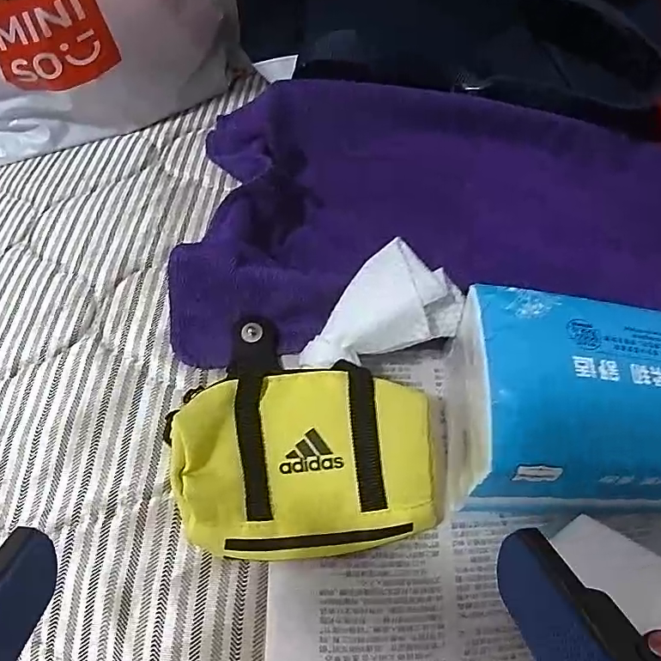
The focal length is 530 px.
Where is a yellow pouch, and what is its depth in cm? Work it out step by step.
Position in the image: (298, 464)
Edge pixels: (170, 471), (431, 452)
Size in the image = sqrt((431 - 170)^2 + (471 - 452)^2) = 262 px
Actual size ≈ 10.4 cm
Distance from the camera = focal length * actual size / size in the image = 530 * 10.4 / 262 = 21.0 cm
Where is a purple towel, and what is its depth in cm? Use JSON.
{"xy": [499, 193], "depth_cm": 32.4}
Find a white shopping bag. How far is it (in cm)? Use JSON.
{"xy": [64, 19], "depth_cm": 26.3}
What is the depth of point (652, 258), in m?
0.294
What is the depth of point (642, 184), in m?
0.324
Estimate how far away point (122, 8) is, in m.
0.276
